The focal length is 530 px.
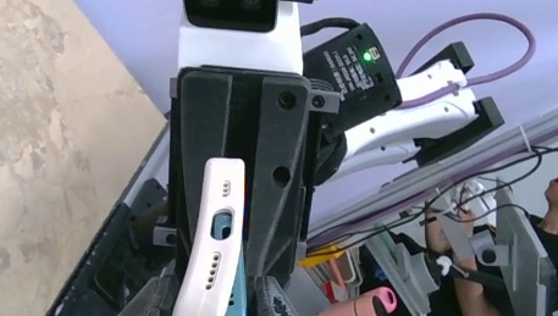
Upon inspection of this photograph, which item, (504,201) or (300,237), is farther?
(504,201)

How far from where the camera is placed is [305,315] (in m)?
0.862

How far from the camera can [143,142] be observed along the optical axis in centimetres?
69.6

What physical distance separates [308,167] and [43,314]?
0.309 metres

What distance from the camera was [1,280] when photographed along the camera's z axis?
408 mm

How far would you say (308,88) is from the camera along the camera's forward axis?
22.9 cm

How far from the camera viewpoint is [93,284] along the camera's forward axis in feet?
1.595

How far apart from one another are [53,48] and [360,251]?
3.375 ft

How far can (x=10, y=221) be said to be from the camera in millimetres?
443

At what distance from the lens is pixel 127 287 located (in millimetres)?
523

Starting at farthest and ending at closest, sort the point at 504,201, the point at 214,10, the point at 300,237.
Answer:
the point at 504,201, the point at 300,237, the point at 214,10

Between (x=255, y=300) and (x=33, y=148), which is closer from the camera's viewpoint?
(x=255, y=300)

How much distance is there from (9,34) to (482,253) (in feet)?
2.564

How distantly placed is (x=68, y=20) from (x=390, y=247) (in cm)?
110.6

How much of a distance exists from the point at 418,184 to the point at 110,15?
518mm

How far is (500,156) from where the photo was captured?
0.774 metres

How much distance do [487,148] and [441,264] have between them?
772 millimetres

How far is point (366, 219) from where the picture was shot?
33.79 inches

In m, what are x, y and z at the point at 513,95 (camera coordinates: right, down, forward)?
(0.326, -0.085, 0.762)

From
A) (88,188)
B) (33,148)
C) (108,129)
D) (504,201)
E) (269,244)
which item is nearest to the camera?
(269,244)

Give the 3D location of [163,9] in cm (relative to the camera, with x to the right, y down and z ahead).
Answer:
(-16.3, -20.7, 74.0)

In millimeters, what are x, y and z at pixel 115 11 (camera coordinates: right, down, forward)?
(-233, -207, 746)
